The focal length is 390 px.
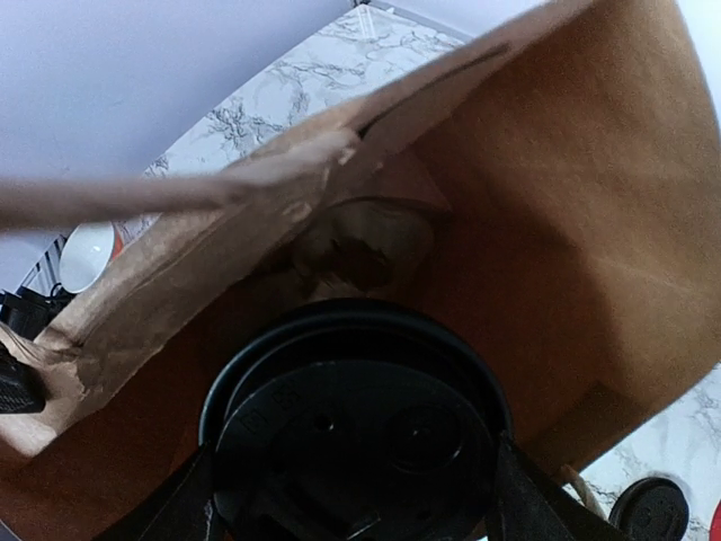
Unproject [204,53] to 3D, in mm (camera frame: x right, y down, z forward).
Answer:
(-246, -357, 553)

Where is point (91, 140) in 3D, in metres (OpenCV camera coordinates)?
(-0.414, -0.202, 0.503)

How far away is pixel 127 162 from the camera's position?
58.0cm

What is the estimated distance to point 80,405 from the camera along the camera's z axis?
0.250 feet

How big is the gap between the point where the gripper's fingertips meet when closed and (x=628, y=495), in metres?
0.349

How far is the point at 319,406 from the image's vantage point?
0.083 metres

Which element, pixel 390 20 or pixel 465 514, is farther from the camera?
pixel 390 20

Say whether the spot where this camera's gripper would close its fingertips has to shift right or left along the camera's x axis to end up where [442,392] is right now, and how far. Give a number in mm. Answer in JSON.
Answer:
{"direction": "right", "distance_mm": 19}

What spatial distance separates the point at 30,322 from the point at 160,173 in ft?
0.999

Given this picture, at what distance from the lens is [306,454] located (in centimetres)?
8.4

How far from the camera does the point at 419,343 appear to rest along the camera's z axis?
0.092m

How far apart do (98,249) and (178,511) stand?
53.5 cm

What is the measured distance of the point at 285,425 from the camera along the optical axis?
0.083 m

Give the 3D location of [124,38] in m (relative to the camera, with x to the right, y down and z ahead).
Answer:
(-0.335, -0.337, 0.439)

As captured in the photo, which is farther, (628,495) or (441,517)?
(628,495)

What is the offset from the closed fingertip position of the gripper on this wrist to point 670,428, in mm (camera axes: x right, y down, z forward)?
(323, 112, 184)

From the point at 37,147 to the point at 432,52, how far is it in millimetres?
627

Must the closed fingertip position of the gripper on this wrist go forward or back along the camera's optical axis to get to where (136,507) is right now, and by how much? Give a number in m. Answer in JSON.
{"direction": "back", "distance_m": 0.034}

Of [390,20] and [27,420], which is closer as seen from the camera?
[27,420]

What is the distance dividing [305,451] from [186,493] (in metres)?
0.030

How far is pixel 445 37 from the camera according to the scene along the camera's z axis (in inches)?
21.39

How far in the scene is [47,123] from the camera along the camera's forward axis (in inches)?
16.87

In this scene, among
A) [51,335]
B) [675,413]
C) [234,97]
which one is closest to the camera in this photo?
[51,335]

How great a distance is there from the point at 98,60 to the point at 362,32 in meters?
0.431

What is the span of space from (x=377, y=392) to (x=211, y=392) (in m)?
0.043

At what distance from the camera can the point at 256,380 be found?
0.281 feet

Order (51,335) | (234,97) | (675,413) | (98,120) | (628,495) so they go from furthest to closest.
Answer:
(234,97) > (98,120) > (675,413) > (628,495) > (51,335)
